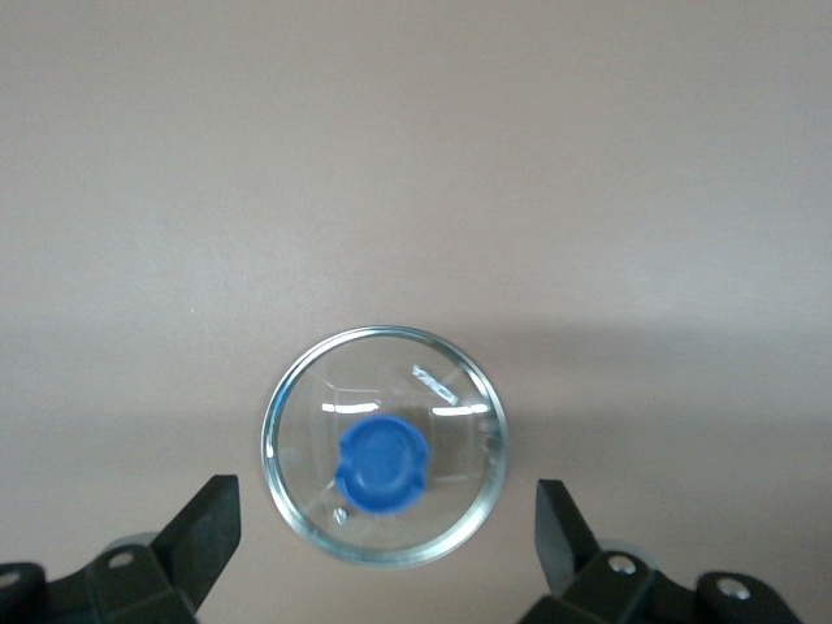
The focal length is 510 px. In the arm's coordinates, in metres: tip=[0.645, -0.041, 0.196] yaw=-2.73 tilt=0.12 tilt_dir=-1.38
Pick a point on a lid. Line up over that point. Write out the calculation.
Lid: at (385, 423)
Spot straight below the gripper: (397, 427)
Error right in the image ≈ -0.008 m
Error up in the image ≈ 0.002 m
Image right, in the arm's axes = (cos(yaw), sin(yaw)) = (cos(-2.73), sin(-2.73)) = (-0.916, -0.400)
Image up, in the arm's axes = (-sin(yaw), cos(yaw)) = (0.400, -0.916)
Move = error right × image right + error up × image up = -0.008 × (-0.916, -0.400) + 0.002 × (0.400, -0.916) = (0.008, 0.001) m
Goal = tip + move = (0.645, -0.041) + (0.008, 0.001) = (0.653, -0.040) m
Length of the move = √(0.008² + 0.001²) = 0.008 m
Already lined up (within 0.02 m)? 0.008 < 0.02, so yes
